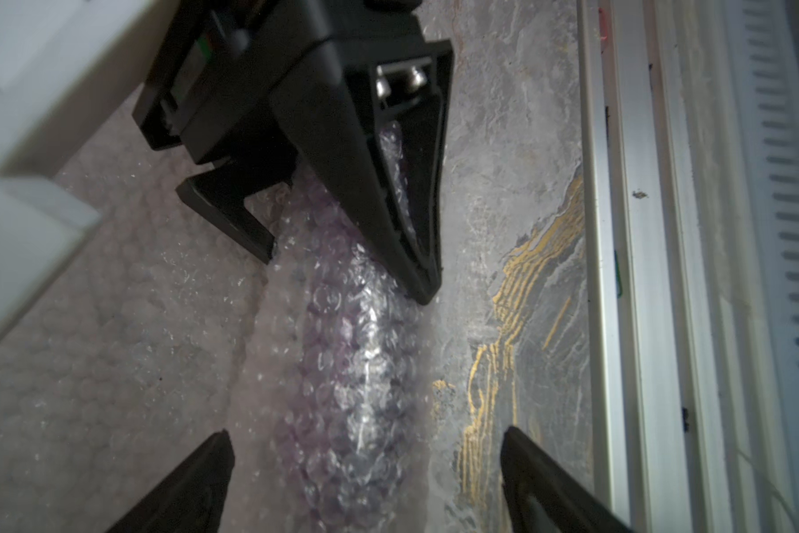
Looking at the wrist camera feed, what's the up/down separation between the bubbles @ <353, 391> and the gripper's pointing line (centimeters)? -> Up by 1.5 cm.
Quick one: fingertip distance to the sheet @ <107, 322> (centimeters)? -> About 14.6 cm.
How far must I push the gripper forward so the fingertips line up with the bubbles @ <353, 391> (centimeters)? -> About 0.5 cm.
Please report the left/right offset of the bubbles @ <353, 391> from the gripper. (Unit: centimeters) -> Left by 0.4 cm.
